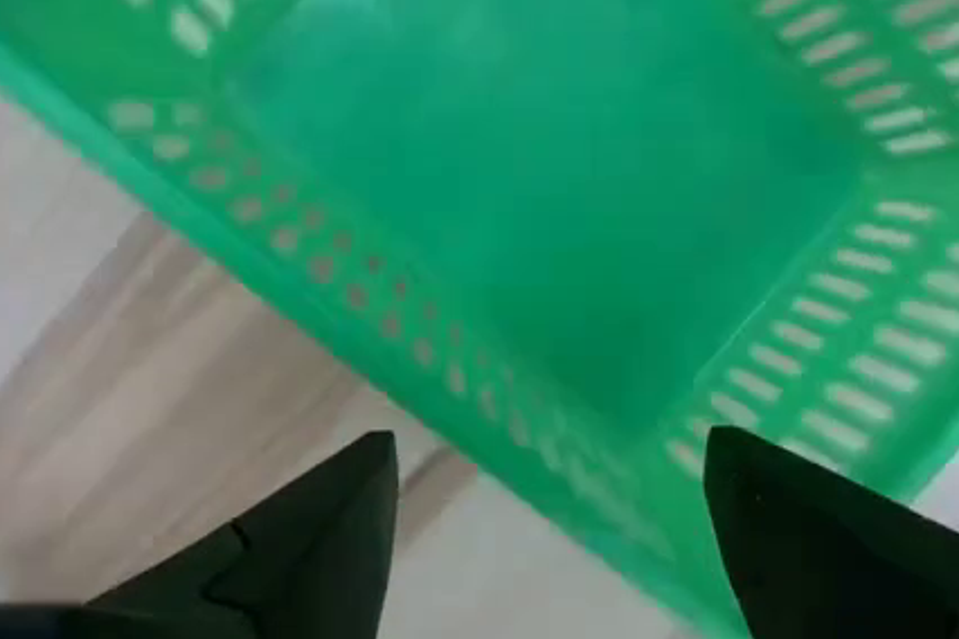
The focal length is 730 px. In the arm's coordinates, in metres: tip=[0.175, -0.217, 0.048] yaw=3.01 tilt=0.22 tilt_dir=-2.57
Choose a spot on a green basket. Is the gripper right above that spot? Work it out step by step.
Green basket: at (665, 181)
Going straight down, the gripper lands at: (551, 463)
Gap right in the picture: about 0.040 m
Gap up in the picture: about 0.042 m
Picture right, in the arm's axes = (cos(yaw), sin(yaw)) = (cos(3.01), sin(3.01)) = (-0.991, 0.131)
Picture up, in the arm's axes = (-sin(yaw), cos(yaw)) = (-0.131, -0.991)
Move = gap right * picture right + gap up * picture up = 0.040 * (-0.991, 0.131) + 0.042 * (-0.131, -0.991) = (-0.045, -0.036) m
Goal = tip + move = (0.175, -0.217) + (-0.045, -0.036) = (0.130, -0.253) m
Length of the move = sqrt((-0.045)^2 + (-0.036)^2) = 0.058 m
Lined up (within 0.02 m)? 0.058 >= 0.02, so no
